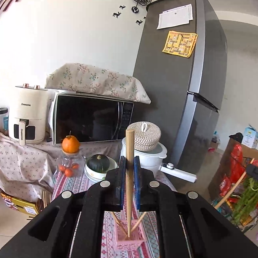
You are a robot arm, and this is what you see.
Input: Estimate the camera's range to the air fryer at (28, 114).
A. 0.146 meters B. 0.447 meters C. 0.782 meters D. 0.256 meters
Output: B.
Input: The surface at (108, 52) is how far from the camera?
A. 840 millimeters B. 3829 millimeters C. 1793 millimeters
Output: A.
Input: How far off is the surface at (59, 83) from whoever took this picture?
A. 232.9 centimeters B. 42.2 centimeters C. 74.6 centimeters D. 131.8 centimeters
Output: B.
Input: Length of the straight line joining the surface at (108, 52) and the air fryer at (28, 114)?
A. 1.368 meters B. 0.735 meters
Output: B.
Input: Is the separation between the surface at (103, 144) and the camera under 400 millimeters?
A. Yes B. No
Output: B.
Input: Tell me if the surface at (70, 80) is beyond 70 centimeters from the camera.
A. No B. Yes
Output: A.
